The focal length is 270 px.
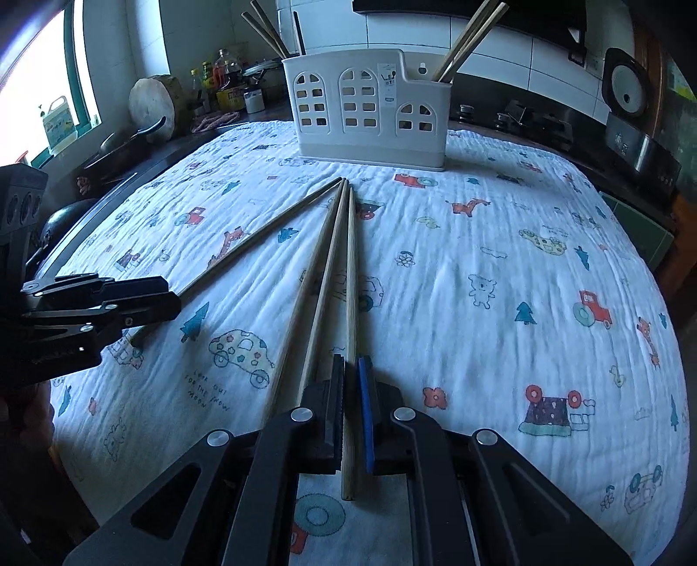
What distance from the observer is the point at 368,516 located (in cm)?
8.4

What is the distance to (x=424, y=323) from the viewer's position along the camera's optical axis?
0.475 ft

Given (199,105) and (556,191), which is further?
(199,105)

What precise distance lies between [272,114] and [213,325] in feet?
2.54

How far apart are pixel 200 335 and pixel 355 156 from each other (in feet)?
0.85

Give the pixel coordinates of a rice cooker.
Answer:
(627, 91)

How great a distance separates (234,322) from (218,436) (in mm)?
100

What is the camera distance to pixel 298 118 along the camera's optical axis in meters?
0.28

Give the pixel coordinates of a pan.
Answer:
(133, 142)

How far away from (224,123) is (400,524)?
97.3 centimetres

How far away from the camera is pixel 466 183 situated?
0.25m

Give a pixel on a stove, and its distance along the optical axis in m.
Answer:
(522, 117), 0.540 m

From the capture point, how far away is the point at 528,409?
0.346 feet

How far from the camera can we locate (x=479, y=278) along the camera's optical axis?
16.2 centimetres

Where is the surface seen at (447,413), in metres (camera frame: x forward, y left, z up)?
(0.112, -0.047, -0.055)

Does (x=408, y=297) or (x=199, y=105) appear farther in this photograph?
(x=199, y=105)

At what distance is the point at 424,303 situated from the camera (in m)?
0.15

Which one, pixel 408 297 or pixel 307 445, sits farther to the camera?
pixel 408 297

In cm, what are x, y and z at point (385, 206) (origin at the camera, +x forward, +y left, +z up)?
(22.1, -3.3, 7.8)

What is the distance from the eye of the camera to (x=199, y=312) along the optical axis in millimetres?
162
